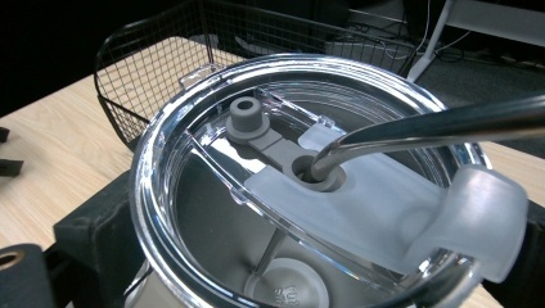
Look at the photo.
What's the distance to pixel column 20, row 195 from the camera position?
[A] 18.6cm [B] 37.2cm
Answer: B
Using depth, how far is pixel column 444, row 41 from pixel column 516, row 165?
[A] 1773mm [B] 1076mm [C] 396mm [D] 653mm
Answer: A
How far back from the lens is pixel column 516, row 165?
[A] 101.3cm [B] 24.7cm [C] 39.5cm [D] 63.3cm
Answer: C
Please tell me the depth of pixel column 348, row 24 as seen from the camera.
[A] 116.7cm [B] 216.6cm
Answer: B
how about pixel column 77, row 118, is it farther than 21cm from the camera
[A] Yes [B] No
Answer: A
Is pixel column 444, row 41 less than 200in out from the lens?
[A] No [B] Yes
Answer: B
